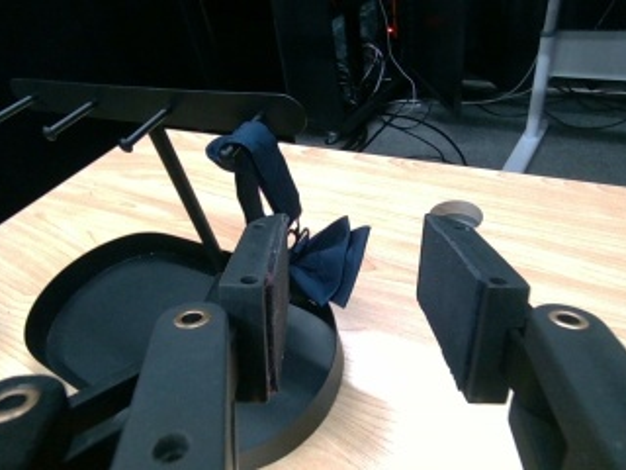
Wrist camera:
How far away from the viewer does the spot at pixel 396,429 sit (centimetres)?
About 26.7 centimetres.
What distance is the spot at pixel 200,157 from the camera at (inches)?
About 23.7 inches.
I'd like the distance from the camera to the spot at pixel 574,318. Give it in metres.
The depth is 0.068 metres.
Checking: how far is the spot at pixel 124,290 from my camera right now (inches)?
Somewhere near 16.4 inches.
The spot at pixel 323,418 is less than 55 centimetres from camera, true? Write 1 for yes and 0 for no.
1
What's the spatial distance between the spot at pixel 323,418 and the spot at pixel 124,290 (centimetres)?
Roughly 24.4 centimetres in a straight line.
